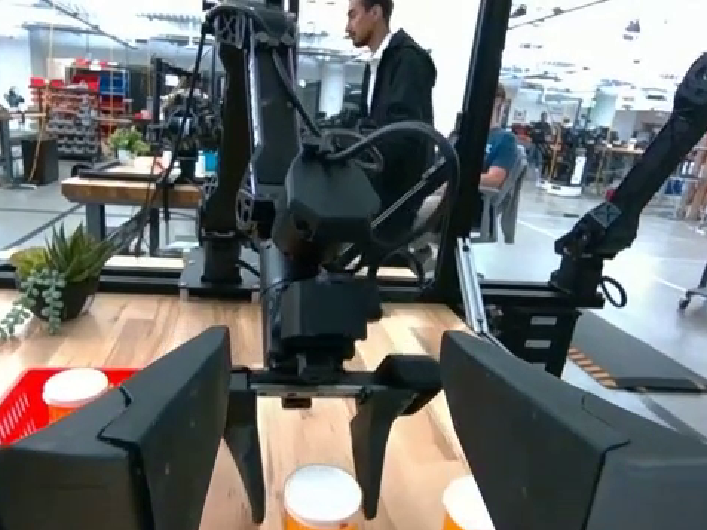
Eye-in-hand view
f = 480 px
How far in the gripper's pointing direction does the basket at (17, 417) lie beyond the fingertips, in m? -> Projected onto the approach axis, the distance from the fingertips to the basket at (17, 417) comes to 0.202 metres.
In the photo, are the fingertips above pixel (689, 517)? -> Yes.
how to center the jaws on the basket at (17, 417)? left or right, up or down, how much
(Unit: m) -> Along its own axes, the gripper should go toward the basket at (17, 417) by 0.223 metres left and 0.170 metres down.
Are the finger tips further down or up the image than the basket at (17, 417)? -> In the image, the finger tips appear further up.
